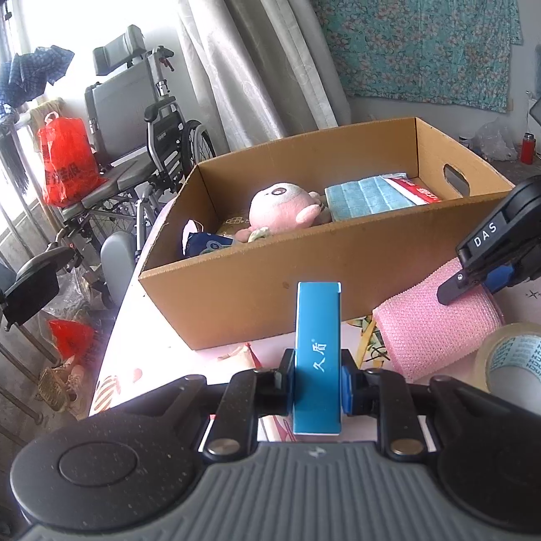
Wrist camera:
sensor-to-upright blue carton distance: 12.6cm
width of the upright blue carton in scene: 1.9cm
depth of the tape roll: 22.9cm
